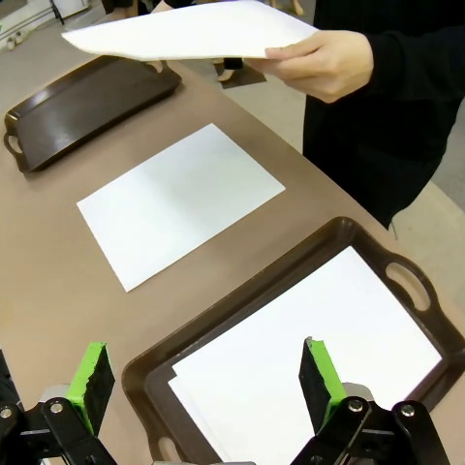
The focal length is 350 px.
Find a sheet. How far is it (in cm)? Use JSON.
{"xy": [147, 218], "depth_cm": 55.8}
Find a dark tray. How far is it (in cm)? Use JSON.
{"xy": [165, 418], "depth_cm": 39.9}
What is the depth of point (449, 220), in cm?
143.1
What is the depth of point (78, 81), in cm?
79.8
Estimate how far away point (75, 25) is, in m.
2.90
